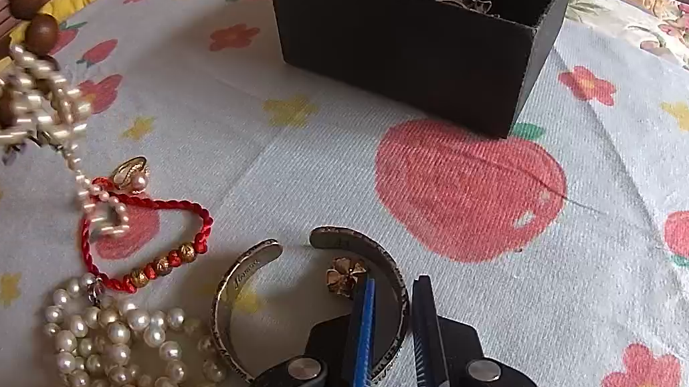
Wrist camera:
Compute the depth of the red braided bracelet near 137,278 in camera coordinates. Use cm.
Around 12.6 centimeters.
